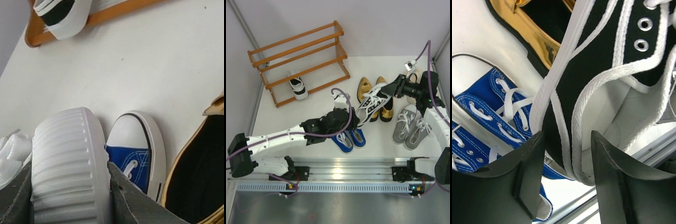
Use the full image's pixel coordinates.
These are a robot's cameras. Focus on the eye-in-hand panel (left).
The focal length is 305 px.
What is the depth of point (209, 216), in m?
0.238
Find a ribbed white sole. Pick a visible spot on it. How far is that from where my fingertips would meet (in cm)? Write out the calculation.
Where the fingertips would meet: at (73, 168), depth ≈ 14.9 cm
Ribbed white sole: at (70, 203), depth ≈ 10.3 cm
Forward = object depth - fingertip depth = 10.3 - 14.9 = -4.6 cm
Right of the fingertips ≈ 0.0 cm
Down from the fingertips ≈ 0.6 cm
Distance = √(forward² + right² + down²) = √((-4.6)² + 0.0² + 0.6²) = 4.6 cm
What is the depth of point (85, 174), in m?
0.109
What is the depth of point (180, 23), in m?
0.437
